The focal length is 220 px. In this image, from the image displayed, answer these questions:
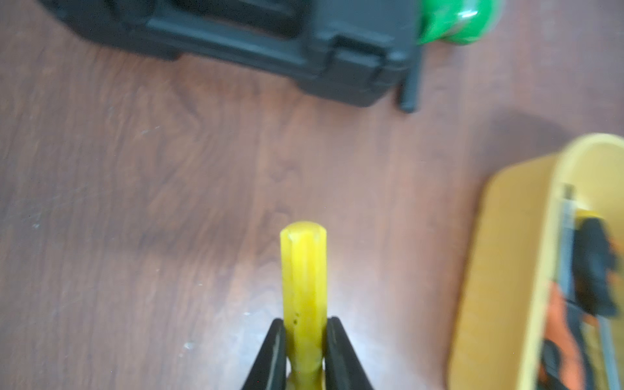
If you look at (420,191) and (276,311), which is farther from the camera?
(420,191)

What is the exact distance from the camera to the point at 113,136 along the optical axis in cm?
16.2

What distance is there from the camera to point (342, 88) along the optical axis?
0.539 feet

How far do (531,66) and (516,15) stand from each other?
0.176 feet

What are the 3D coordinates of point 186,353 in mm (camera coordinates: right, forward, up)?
(-91, 163, -107)

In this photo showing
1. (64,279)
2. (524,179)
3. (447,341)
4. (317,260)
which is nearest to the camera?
(317,260)

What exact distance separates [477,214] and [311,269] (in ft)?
0.73

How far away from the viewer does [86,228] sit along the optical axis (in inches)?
6.14

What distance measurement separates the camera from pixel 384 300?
19.2 cm

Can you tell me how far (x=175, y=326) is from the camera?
6.39 inches

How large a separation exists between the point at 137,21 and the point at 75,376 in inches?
8.74

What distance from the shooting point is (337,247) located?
18.7 centimetres

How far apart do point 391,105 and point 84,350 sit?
299mm

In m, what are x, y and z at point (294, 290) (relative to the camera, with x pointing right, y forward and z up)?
(-0.004, 0.065, -0.025)

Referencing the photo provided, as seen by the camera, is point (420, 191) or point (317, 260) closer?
point (317, 260)

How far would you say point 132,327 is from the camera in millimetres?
157

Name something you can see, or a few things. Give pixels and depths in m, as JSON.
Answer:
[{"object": "yellow-handled screwdriver", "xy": [304, 269], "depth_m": 0.064}]

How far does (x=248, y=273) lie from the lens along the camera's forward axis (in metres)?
0.17
